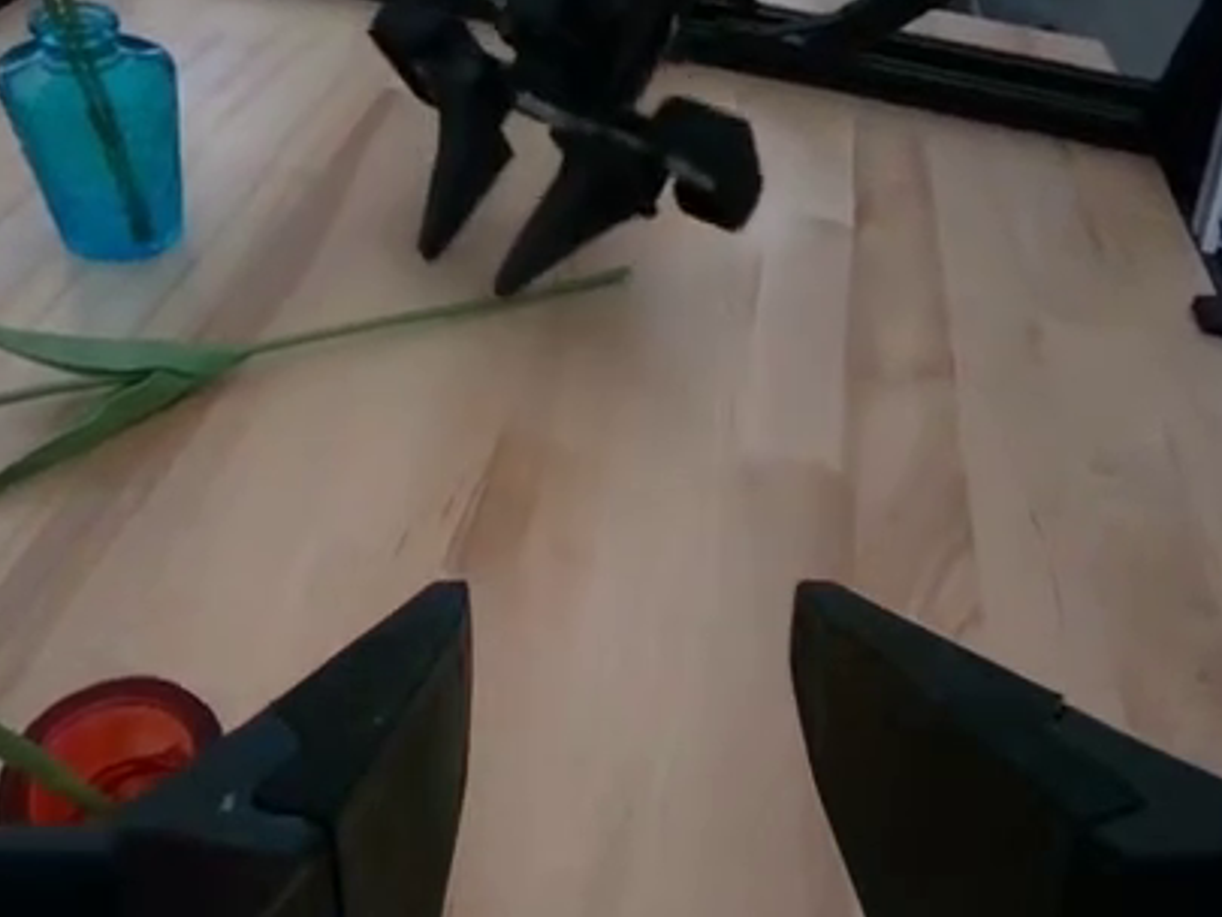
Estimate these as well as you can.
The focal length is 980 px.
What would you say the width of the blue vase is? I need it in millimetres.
About 61 mm
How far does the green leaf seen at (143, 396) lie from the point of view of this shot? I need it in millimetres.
About 371 mm
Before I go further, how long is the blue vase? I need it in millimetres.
About 104 mm
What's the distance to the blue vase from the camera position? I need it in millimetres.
About 396 mm
